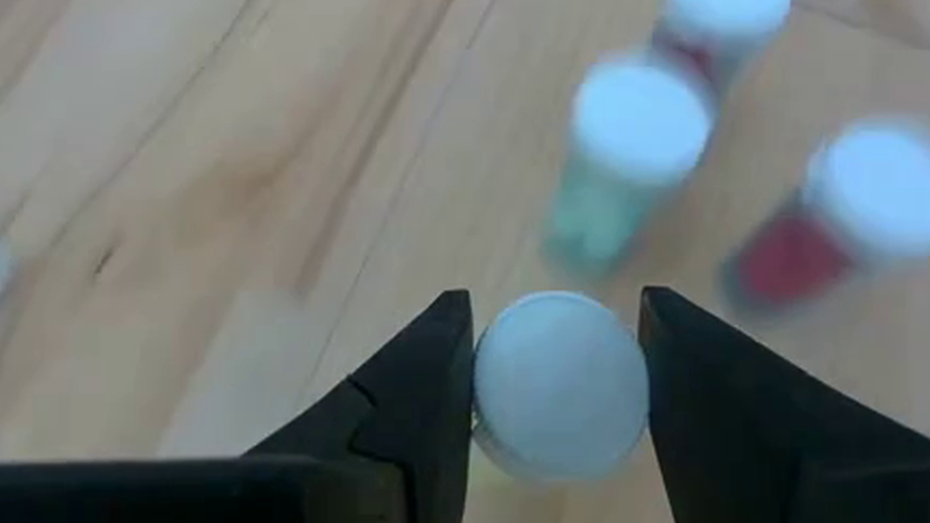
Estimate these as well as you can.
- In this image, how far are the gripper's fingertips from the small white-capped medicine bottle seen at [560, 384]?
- around 1.6 centimeters
